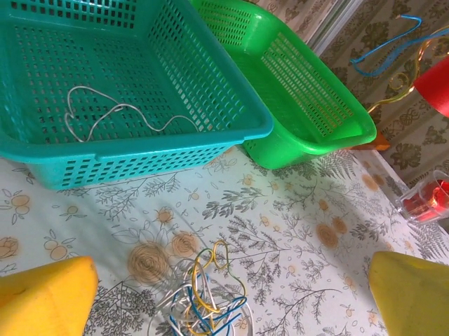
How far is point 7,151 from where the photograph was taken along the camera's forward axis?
16.0 cm

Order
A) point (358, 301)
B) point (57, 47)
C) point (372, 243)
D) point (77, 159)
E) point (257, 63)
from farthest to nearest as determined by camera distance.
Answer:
1. point (257, 63)
2. point (372, 243)
3. point (57, 47)
4. point (358, 301)
5. point (77, 159)

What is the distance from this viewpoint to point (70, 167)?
0.715 feet

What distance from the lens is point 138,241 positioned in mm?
270

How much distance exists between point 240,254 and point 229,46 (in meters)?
0.46

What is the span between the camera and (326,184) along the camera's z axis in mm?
477

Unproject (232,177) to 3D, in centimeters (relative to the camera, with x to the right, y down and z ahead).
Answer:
(0.8, 1.3, 38.2)

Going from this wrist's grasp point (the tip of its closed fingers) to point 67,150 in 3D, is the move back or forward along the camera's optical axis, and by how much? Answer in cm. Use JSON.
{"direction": "forward", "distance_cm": 8.4}

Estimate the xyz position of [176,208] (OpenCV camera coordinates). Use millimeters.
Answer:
(-58, 46, 313)

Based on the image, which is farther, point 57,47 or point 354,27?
point 354,27

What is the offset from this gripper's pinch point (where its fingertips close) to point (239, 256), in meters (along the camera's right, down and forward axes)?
(0.013, 0.067, 0.219)

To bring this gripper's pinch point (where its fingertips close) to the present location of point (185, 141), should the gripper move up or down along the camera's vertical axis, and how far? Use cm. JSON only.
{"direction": "up", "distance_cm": 5.8}

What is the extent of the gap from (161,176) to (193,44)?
0.20 metres

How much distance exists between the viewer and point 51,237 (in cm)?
23.8

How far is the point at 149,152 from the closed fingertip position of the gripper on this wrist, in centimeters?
13.9

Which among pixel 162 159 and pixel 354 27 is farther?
pixel 354 27

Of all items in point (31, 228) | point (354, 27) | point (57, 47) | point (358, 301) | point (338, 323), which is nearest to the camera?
point (31, 228)

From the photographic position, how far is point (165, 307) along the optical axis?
247mm

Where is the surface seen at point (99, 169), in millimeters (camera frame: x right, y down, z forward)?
(-115, 1, 244)

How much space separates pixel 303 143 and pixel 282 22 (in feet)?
1.24

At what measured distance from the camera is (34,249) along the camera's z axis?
0.23m

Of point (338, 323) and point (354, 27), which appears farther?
point (354, 27)

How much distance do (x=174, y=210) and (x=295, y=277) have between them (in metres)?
0.17

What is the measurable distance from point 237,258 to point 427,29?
66.3cm

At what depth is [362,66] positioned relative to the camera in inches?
28.19

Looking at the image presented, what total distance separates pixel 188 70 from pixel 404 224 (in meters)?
0.48

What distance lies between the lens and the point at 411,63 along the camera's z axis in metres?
0.63
